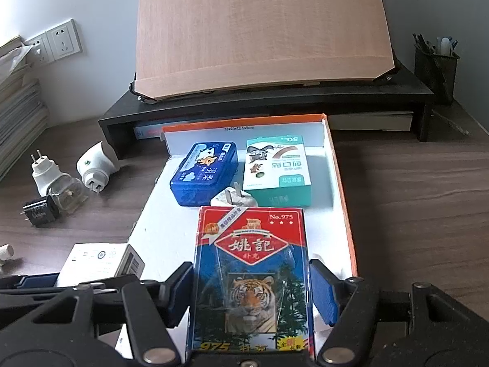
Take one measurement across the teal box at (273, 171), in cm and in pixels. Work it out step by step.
True size ≈ 6.8 cm
Edge pixels: (244, 171), (308, 171)
Size in pixels = 308 − 244 = 64 px
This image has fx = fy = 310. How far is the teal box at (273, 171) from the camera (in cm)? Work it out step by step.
Distance = focal length × true size / size in pixels = 310 × 6.8 / 64 = 32.9 cm
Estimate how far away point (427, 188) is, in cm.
32.1
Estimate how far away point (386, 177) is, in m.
0.345
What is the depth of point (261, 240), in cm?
14.4
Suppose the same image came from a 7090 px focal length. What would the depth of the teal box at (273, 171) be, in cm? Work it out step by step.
Distance = focal length × true size / size in pixels = 7090 × 6.8 / 64 = 753.3 cm
